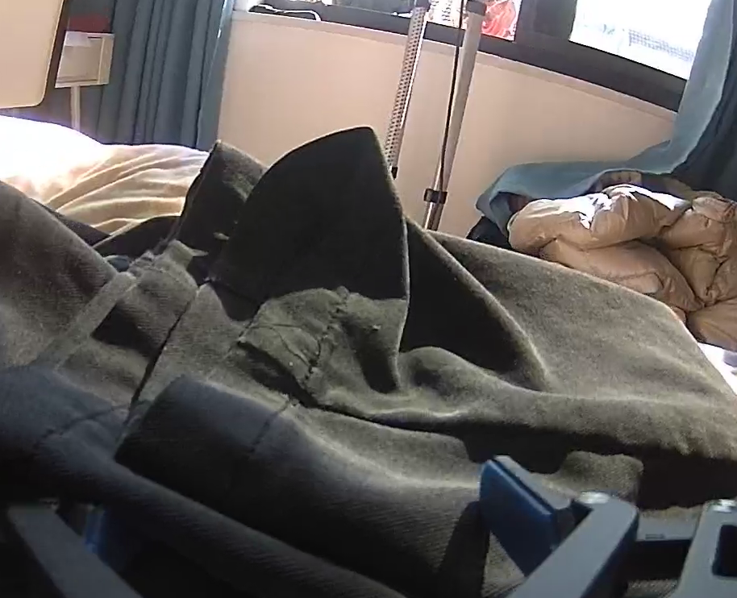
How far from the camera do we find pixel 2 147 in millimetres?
413

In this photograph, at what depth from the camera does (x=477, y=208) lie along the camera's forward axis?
1.349 meters

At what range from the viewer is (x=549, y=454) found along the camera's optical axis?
7.86 inches

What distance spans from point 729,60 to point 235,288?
4.425 ft

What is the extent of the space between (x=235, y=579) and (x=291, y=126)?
1588mm

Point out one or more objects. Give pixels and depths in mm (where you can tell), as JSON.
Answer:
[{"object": "olive garment", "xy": [497, 370]}, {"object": "beige puffer jacket", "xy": [659, 249], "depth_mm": 1010}]

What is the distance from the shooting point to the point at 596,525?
84 mm

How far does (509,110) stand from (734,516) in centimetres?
150.8

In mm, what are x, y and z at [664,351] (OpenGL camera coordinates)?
(158, -26, -292)

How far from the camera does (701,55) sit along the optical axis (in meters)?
1.197

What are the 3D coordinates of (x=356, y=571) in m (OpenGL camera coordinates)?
(-0.002, -0.056, -0.116)

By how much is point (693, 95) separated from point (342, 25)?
909mm

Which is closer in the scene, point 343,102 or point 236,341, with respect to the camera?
point 236,341

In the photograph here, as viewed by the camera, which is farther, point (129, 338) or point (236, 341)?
point (236, 341)

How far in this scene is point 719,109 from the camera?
1168 millimetres

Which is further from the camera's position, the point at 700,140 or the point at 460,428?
the point at 700,140

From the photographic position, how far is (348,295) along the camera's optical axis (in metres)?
0.240

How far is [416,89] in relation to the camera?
1369 millimetres
